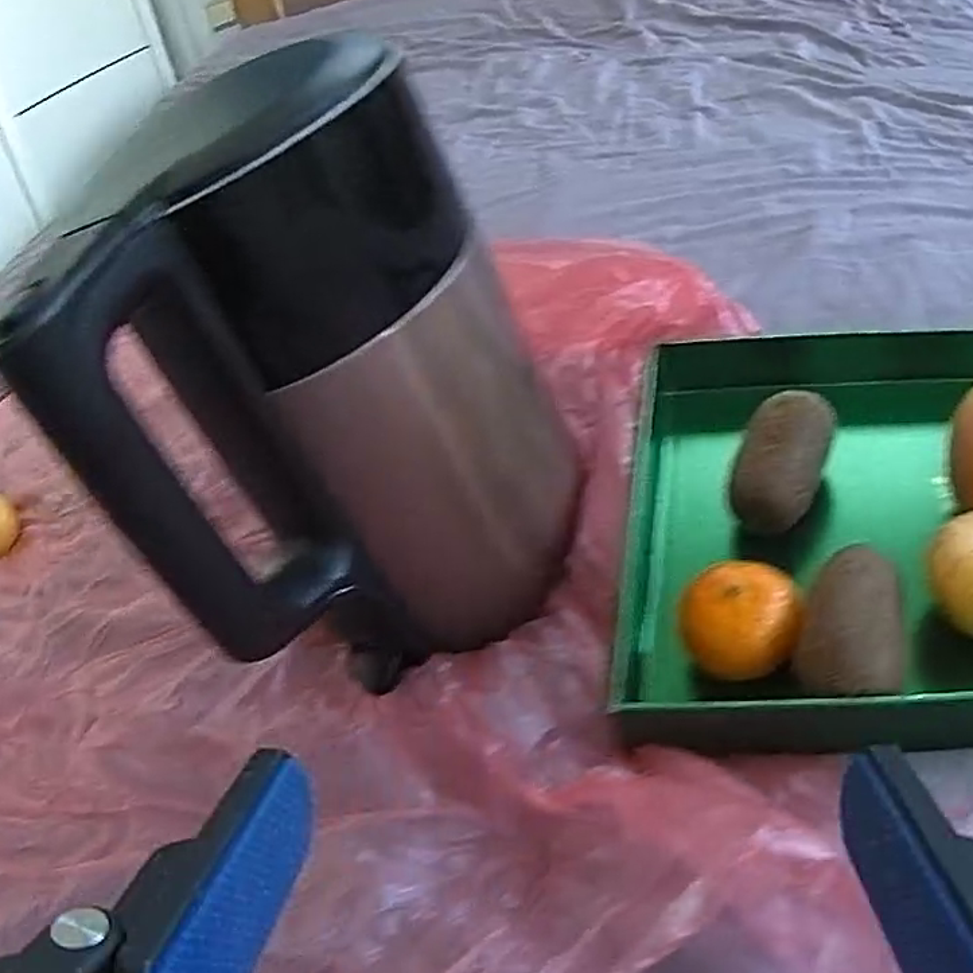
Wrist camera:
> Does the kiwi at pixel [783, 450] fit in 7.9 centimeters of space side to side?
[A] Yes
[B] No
A
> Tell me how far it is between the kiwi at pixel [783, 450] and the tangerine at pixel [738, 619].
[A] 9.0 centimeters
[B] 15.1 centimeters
A
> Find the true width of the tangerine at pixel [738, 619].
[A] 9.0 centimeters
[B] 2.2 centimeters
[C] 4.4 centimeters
C
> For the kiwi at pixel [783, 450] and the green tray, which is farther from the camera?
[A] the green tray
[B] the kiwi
A
